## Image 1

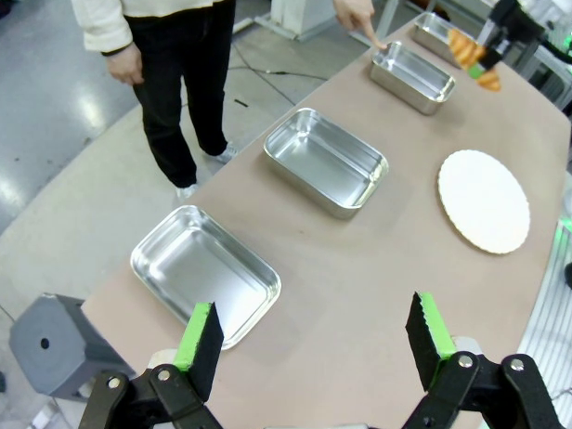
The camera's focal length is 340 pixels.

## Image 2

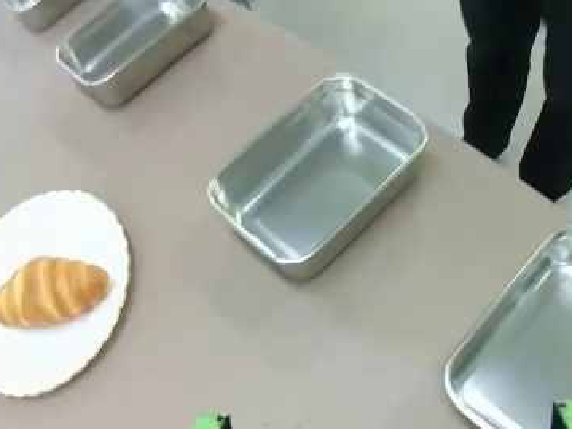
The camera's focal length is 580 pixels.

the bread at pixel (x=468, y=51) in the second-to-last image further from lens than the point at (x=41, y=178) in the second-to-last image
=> no
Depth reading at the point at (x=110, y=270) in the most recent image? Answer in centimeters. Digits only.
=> 54.4
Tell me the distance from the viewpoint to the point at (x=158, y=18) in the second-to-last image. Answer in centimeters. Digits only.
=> 68.1
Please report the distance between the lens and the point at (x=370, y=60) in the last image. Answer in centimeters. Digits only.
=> 187.5
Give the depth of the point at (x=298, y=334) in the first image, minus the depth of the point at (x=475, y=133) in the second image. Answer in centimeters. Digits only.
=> -97.7
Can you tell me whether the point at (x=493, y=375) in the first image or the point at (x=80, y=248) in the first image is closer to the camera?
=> point at (x=493, y=375) in the first image
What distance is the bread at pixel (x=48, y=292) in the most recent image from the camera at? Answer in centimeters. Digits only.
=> 51.0
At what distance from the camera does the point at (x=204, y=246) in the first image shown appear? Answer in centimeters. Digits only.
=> 48.4
